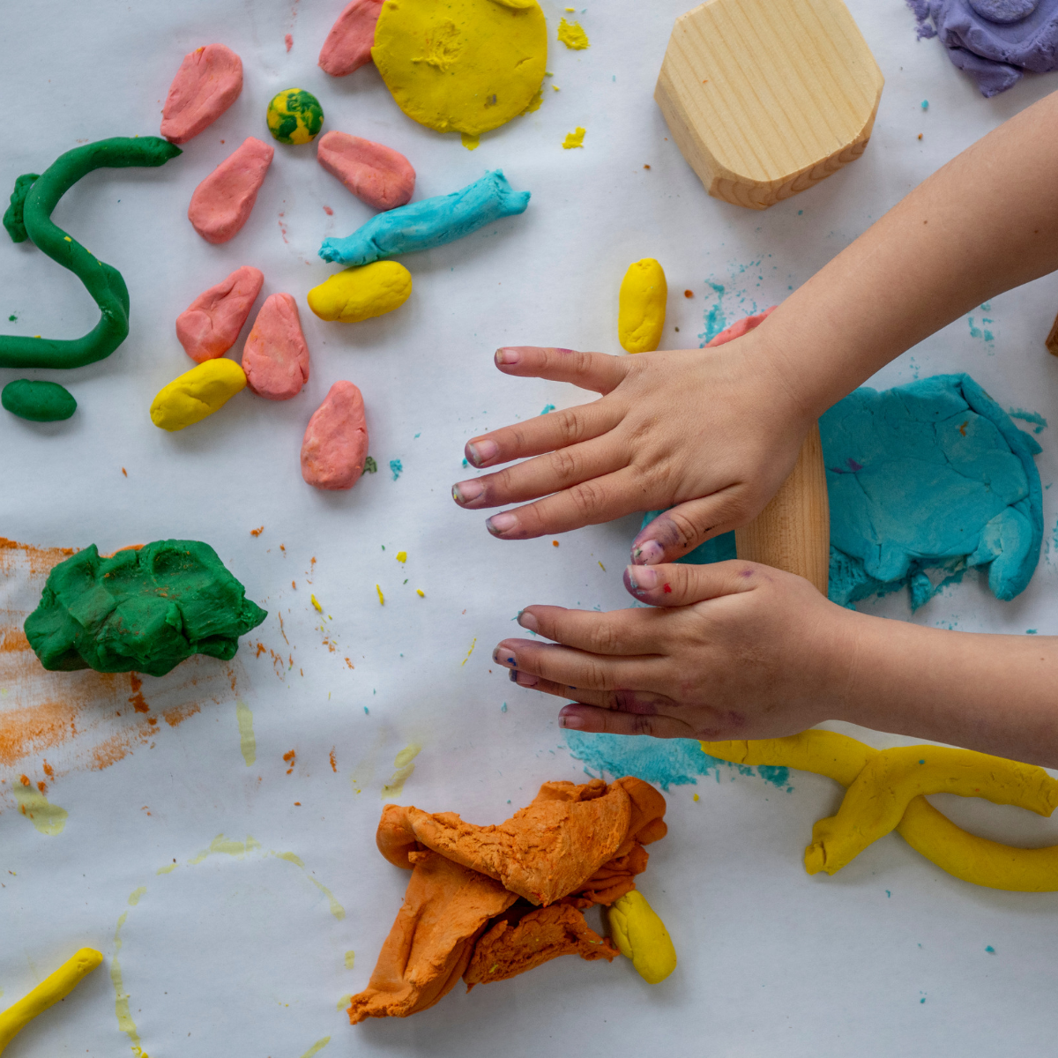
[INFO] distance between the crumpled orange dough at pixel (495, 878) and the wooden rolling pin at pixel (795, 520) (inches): 6.3
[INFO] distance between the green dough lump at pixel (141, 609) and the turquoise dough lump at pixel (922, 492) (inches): 11.0
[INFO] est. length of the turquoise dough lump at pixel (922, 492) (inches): 5.7
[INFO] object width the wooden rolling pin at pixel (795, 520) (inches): 0.9
